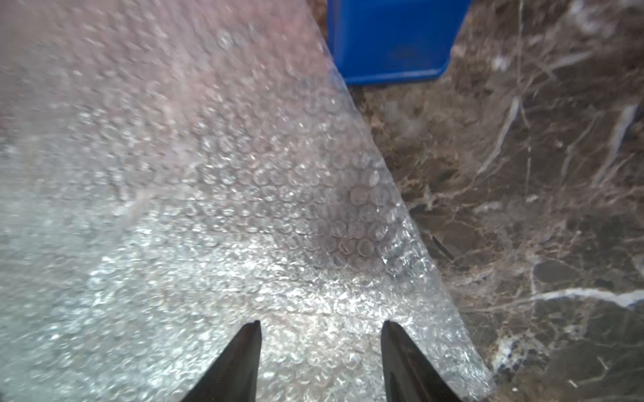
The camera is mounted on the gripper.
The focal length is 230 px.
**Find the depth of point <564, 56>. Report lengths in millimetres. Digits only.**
118

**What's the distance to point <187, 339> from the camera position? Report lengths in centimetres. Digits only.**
15.1

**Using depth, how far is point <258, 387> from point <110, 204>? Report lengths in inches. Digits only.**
6.0

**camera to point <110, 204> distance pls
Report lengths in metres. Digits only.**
0.155

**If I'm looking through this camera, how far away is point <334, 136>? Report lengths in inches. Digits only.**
5.3

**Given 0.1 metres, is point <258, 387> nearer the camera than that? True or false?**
False

